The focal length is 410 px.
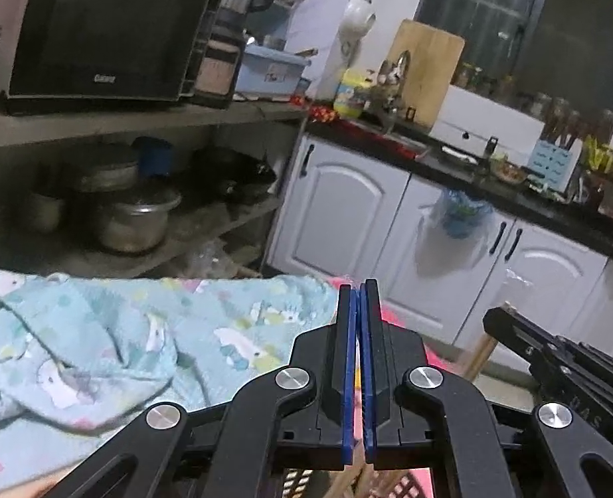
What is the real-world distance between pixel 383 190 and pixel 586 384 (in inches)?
51.90

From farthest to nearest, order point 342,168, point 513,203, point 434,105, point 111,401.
point 434,105, point 342,168, point 513,203, point 111,401

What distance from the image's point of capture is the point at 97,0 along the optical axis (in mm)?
481

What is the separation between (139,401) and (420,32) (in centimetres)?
186.1

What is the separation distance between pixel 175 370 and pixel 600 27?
7.270ft

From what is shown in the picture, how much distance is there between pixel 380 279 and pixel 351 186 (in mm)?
371

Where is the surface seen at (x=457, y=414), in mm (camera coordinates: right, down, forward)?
(26, 31, 67)

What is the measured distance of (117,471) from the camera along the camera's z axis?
58mm

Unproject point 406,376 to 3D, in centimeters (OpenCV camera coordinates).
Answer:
(2.0, 2.6, 7.8)

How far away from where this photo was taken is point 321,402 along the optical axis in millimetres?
79

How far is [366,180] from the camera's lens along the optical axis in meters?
1.443

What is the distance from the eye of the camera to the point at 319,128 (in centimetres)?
143.6

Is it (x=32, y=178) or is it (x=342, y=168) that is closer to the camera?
(x=32, y=178)

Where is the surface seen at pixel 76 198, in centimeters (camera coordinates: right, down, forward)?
(-54.0, -10.1, 84.3)

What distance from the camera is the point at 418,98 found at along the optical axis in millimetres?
1753

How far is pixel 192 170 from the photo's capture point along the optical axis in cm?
139.6

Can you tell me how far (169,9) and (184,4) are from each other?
3.7 centimetres

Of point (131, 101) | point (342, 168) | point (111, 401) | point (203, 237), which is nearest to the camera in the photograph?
point (111, 401)

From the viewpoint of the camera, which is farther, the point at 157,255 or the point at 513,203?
the point at 513,203

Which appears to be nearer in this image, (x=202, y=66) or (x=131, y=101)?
(x=131, y=101)

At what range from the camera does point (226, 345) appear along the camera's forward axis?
1.677 ft

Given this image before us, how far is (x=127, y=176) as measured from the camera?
0.889 metres

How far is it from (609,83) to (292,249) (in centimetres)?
171.0
